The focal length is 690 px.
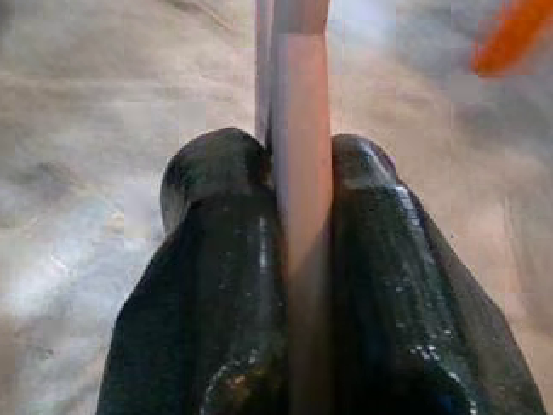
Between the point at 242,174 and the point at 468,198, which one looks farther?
the point at 468,198

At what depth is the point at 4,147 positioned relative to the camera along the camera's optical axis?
82.2cm

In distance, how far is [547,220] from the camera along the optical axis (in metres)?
0.934

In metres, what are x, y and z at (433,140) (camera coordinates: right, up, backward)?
(0.210, 0.092, -0.941)

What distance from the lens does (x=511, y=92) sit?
100.1 cm

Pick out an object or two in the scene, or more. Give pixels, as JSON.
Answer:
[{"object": "pink hanger", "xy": [300, 5]}]

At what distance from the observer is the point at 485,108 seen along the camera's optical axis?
980 mm

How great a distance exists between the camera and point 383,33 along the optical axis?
3.271 feet

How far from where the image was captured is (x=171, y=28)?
92.4 cm

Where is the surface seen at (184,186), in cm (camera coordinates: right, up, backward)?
(-1.0, 0.2, -7.5)

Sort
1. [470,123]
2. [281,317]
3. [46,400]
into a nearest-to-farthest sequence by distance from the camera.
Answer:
1. [281,317]
2. [46,400]
3. [470,123]

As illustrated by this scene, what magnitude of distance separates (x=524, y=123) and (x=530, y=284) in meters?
0.234

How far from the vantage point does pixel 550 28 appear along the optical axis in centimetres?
93.1

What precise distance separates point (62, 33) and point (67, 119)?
131 mm

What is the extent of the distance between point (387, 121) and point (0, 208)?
1.668 ft

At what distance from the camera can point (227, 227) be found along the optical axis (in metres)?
0.068

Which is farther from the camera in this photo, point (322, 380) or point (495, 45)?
point (495, 45)

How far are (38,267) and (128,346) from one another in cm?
75.4
